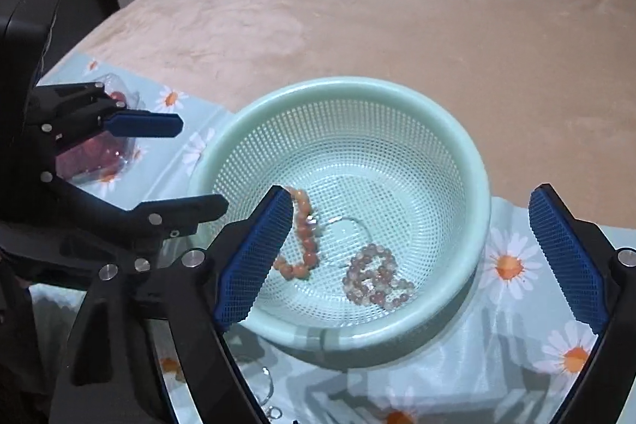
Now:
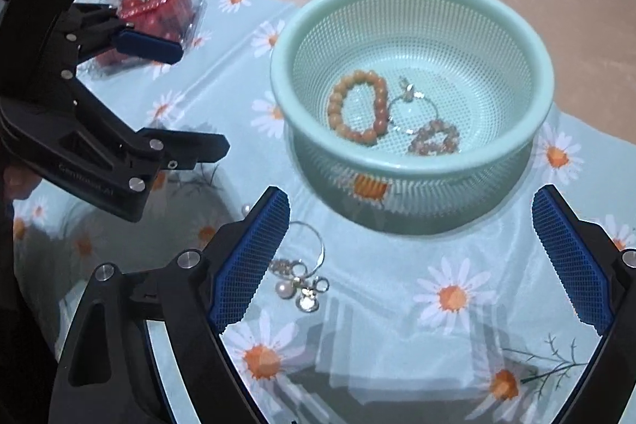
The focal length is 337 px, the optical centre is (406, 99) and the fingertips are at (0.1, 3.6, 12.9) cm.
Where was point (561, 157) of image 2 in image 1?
[514, 266]
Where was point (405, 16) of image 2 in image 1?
[333, 119]
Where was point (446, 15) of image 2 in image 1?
[373, 116]
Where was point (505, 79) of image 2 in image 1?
[446, 181]
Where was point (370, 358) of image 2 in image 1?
out of view
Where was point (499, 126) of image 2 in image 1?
[440, 244]
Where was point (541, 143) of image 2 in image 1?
[489, 256]
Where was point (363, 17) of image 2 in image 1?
[288, 129]
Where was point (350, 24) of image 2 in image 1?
[270, 142]
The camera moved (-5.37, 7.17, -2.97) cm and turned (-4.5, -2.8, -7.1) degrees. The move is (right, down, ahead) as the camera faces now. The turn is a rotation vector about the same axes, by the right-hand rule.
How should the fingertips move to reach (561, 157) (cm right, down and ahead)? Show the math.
Match in image 1: (514, 266)
Lens distortion: too large to triangulate
Estimated depth ~ 26.3 cm
Right of the camera ~ 13.2 cm
Down from the camera ~ 5.0 cm
From the fingertips = (right, down, depth) - fingertips = (13.2, 5.0, 26.3) - (0.1, 3.6, 12.9) = (13.1, 1.4, 13.4) cm
Between the fingers? no
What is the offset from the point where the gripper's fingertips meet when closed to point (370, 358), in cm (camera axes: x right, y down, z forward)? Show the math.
Match in image 1: out of view, so can't triangulate
Estimated depth ~ 15.8 cm
Right of the camera ~ -2.2 cm
Down from the camera ~ 15.7 cm
From the fingertips = (right, down, depth) - fingertips = (-2.2, 15.7, 15.8) - (0.1, 3.6, 12.9) = (-2.3, 12.1, 2.9) cm
Between the fingers? no
